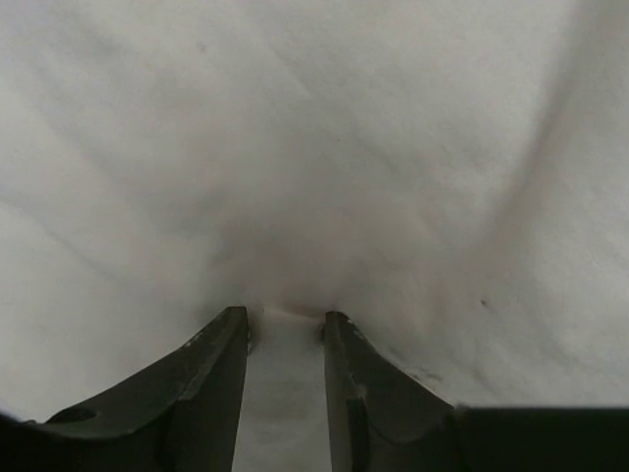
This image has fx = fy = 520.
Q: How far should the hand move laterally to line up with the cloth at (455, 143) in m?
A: right 0.043
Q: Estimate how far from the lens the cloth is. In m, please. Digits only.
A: 0.128
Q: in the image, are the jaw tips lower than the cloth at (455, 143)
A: yes
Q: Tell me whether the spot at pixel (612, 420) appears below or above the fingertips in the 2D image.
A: below
